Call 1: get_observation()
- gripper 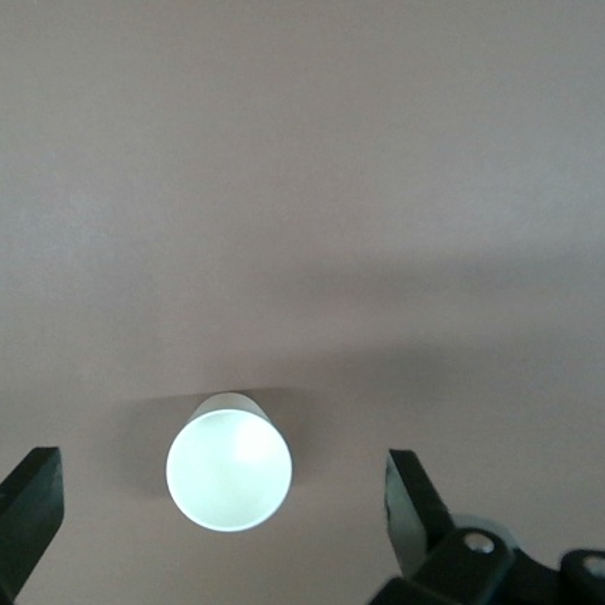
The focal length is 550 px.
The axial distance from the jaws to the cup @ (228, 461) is 16.5 cm.
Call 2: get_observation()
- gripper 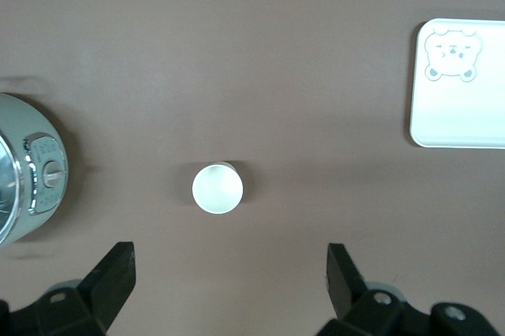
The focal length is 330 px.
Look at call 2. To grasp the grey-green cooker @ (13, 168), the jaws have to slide left.
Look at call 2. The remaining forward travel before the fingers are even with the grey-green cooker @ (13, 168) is 27.0 cm.
